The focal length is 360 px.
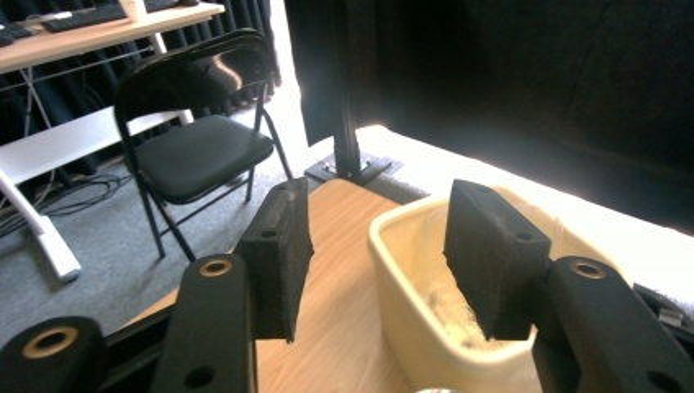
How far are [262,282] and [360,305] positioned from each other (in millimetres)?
364

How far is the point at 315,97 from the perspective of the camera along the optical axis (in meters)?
1.463

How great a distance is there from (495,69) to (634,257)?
79.0cm

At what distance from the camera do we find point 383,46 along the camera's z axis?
1.417 metres

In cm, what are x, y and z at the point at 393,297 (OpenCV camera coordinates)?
(3.9, 8.3, 29.4)

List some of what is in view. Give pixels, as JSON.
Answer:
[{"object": "cream tub", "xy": [410, 271]}]

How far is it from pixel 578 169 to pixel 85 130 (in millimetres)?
1913

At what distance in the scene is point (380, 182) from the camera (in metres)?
1.611

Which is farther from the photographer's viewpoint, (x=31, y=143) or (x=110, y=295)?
(x=31, y=143)

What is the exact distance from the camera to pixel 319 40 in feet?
4.335

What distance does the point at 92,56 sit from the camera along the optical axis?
159.0cm

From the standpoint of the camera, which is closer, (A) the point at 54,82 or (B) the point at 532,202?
(B) the point at 532,202

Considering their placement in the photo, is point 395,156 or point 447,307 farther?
point 395,156

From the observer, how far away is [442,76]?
130.9 centimetres

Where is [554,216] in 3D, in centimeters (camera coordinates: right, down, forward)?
(18.5, 1.8, 31.6)

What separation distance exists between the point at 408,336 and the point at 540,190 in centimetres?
116.3

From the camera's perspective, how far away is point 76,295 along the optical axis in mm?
1251

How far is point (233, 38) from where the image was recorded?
83.7cm
